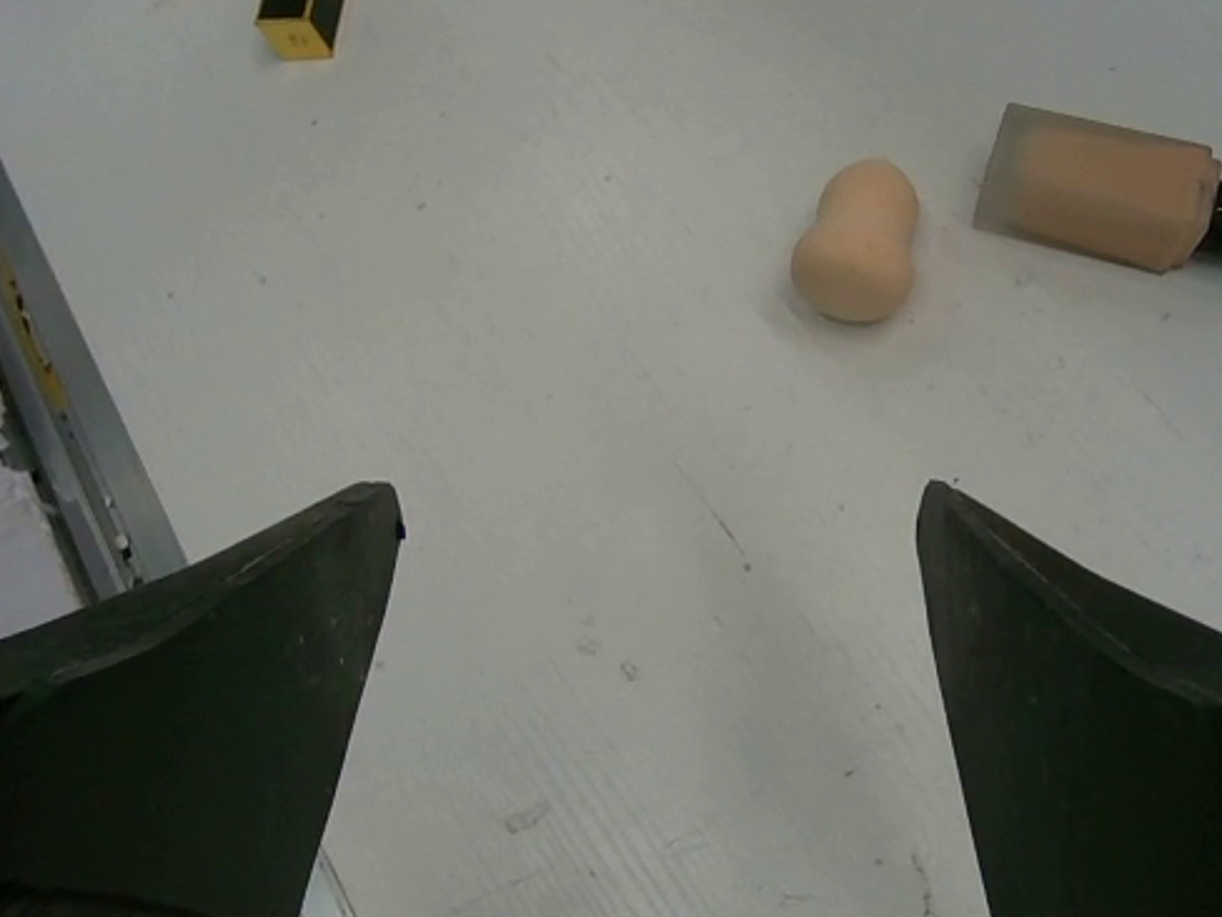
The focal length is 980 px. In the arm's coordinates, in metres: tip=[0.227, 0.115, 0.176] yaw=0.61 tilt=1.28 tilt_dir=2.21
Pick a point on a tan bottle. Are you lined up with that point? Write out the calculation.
Tan bottle: pixel (1100, 189)
Spot straight below the gripper: (737, 660)
Offset right in the image: about 0.117 m
Offset up in the image: about 0.136 m
Image right, in the arm's axes = (cos(yaw), sin(yaw)) = (cos(0.61), sin(0.61)) = (0.820, 0.573)
Image up, in the arm's axes = (-sin(yaw), cos(yaw)) = (-0.573, 0.820)
Move = offset right * image right + offset up * image up = 0.117 * (0.820, 0.573) + 0.136 * (-0.573, 0.820) = (0.018, 0.179) m
New position = tip + move = (0.227, 0.115) + (0.018, 0.179) = (0.245, 0.294) m
Length of the move = sqrt(0.018^2 + 0.179^2) = 0.180 m
Lined up (within 0.02 m)? 0.180 >= 0.02, so no
